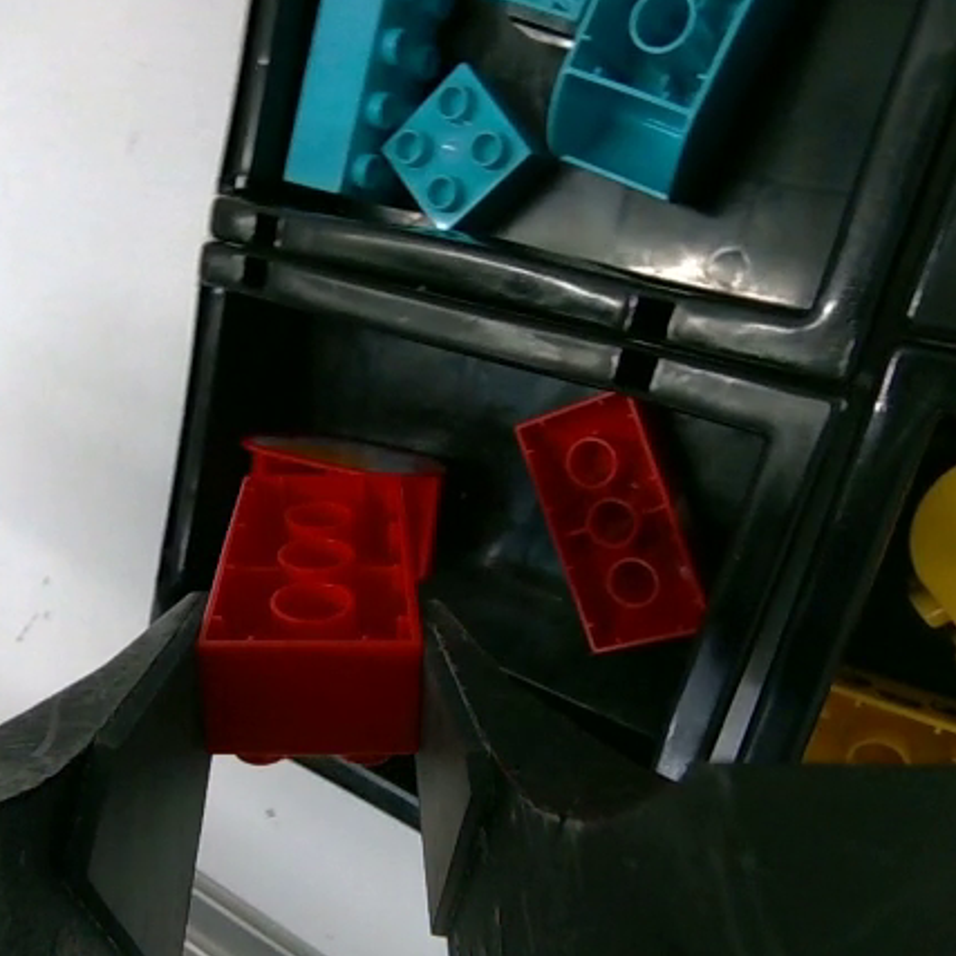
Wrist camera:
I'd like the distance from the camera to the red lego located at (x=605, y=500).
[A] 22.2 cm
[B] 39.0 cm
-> A
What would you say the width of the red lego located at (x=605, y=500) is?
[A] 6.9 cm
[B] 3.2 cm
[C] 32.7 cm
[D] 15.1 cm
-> B
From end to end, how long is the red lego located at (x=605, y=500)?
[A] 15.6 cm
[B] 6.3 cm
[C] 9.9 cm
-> B
